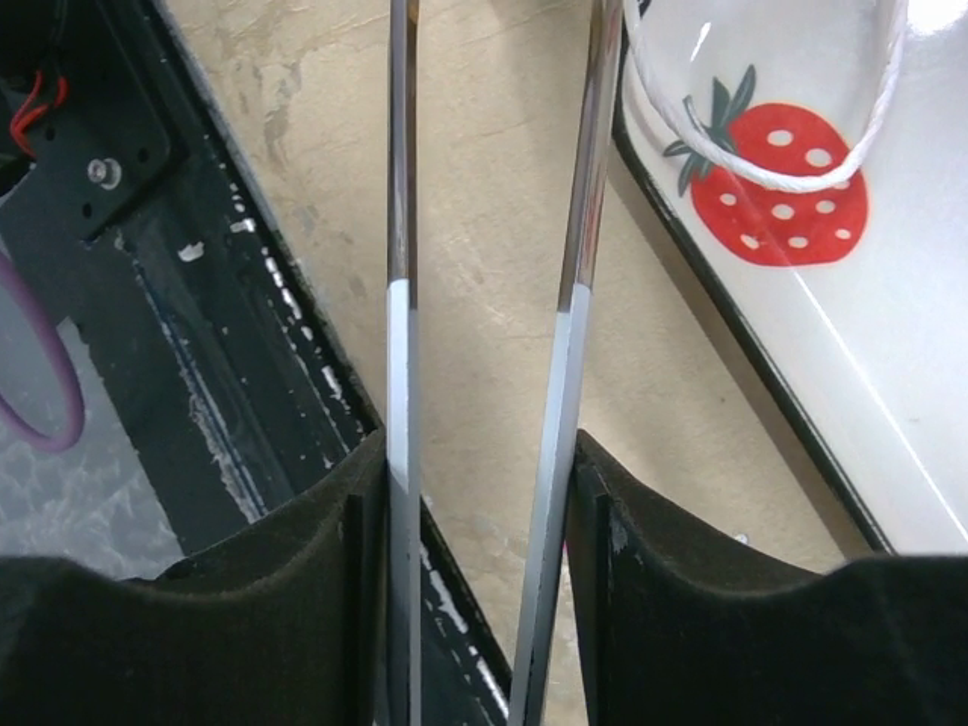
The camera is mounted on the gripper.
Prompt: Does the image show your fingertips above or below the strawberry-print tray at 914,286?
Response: Below

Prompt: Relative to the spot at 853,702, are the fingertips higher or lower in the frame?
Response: Higher

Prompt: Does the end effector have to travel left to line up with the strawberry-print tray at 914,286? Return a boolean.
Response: False

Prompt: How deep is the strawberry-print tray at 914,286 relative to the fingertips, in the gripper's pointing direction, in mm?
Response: 51

